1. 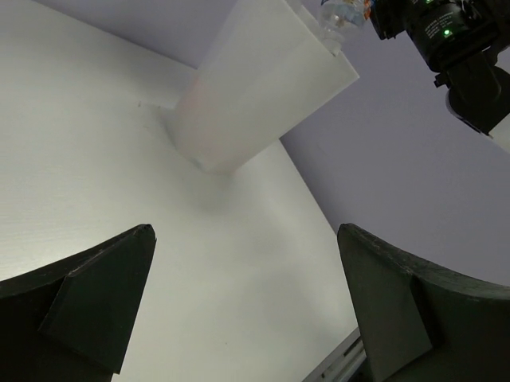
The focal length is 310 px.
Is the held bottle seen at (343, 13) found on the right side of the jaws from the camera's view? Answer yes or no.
Yes
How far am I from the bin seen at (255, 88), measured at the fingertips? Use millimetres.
332
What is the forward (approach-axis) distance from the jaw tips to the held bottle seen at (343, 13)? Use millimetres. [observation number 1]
361
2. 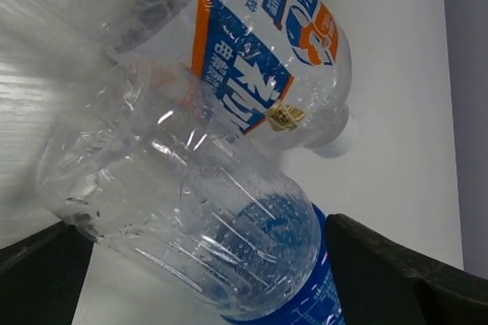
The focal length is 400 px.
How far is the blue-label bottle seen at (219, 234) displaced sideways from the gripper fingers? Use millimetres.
right by 5
